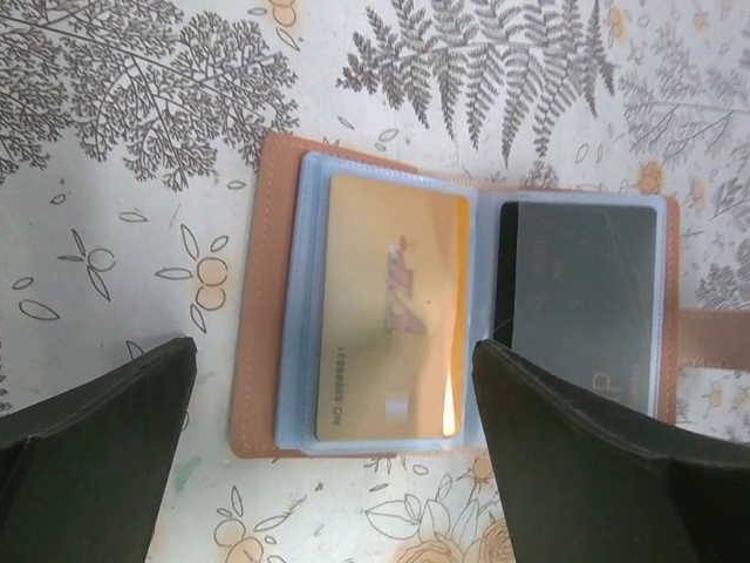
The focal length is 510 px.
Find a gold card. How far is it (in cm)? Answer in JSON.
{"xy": [391, 374], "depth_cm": 16.8}
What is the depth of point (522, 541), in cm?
11.2
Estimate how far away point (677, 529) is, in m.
0.061
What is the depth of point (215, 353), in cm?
15.7
